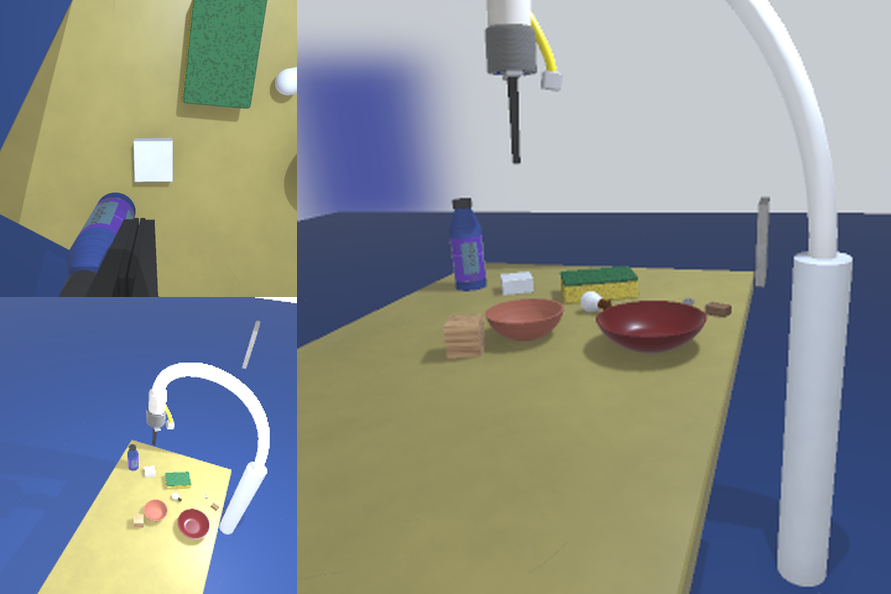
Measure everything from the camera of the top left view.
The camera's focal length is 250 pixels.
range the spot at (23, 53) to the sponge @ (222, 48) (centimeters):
83.7
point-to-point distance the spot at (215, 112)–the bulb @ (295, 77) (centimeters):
8.7
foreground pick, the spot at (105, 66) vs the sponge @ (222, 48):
sponge @ (222, 48)
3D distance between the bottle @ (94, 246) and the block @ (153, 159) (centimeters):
11.0
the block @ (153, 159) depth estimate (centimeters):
27.8
